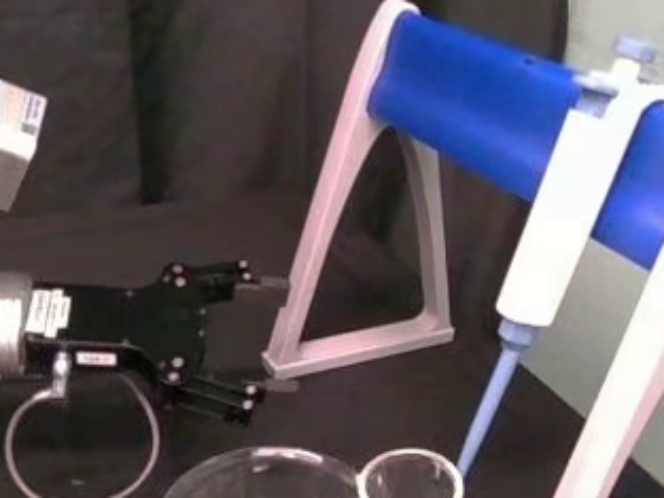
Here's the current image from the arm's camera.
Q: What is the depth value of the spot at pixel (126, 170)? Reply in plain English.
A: The depth is 90 cm.
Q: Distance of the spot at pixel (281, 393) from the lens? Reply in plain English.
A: Roughly 62 cm from the viewpoint.
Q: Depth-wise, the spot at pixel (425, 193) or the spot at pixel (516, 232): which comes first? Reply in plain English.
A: The spot at pixel (425, 193) is closest.
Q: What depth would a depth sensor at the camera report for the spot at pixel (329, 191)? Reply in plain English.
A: Maybe 59 cm.
